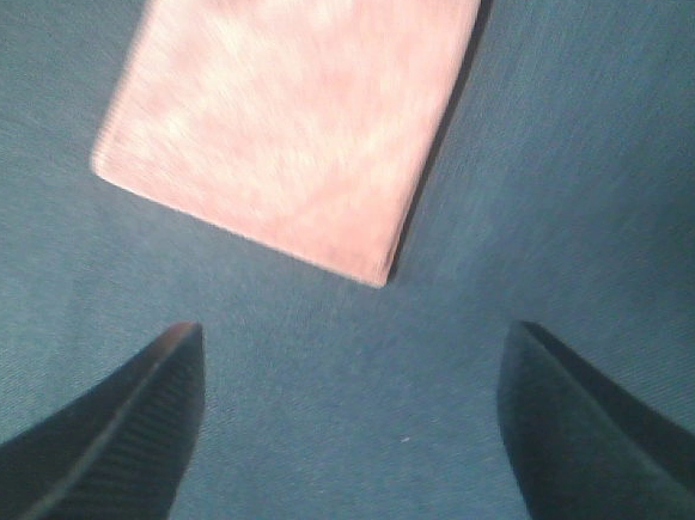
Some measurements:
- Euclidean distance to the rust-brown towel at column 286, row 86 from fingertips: 21.8 centimetres
